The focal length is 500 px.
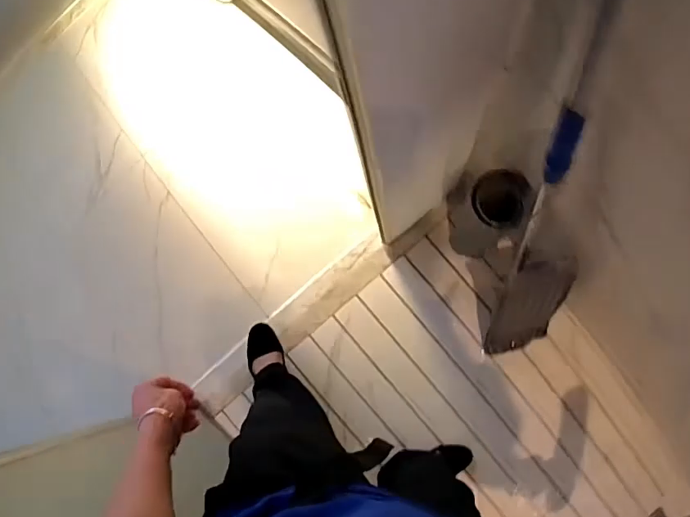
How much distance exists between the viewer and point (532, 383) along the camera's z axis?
3.894 ft

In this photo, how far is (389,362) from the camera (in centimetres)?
123.2

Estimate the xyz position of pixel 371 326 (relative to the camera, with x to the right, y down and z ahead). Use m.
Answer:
(0.066, 0.172, 1.257)

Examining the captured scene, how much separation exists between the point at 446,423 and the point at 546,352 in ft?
1.036

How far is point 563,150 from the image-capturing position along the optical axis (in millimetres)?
548

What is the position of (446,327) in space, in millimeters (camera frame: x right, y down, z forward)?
(255, 170, 1230)

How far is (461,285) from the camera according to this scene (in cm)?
123.4

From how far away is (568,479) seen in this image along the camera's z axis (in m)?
1.132

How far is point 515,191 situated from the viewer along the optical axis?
34.65 inches

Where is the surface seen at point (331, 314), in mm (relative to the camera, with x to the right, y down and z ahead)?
(-35, 145, 1282)

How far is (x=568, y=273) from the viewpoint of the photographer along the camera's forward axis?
929mm

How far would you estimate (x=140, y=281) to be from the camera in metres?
1.343

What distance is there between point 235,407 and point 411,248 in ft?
2.039

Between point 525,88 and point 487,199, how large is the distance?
0.275 meters

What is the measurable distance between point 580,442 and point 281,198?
40.76 inches

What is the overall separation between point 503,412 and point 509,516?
0.276 m

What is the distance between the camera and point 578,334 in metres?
1.156
